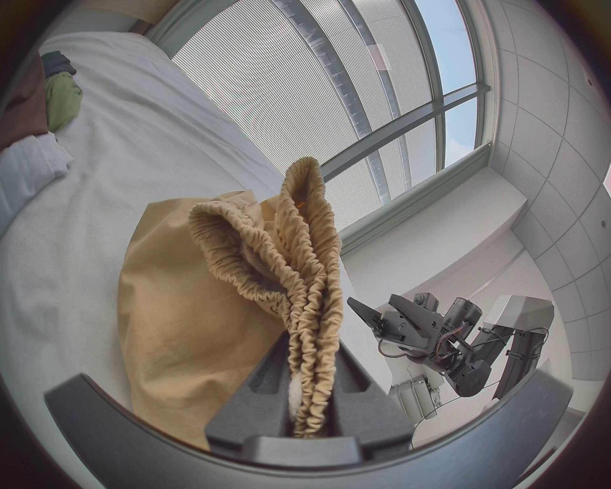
> How far from the camera would you say the point at (237, 115) is?
853 mm
> What's the distance to the point at (322, 120) from the camera position?
1046 mm
> Measure the point at (395, 150) to the point at (326, 136), straight line.
686 mm
> Depth-wise, which is further back, the point at (398, 284) or the point at (345, 115)?
the point at (398, 284)
> Tell me how far into the scene the point at (395, 150) sits, measured from the camera.
1282 mm
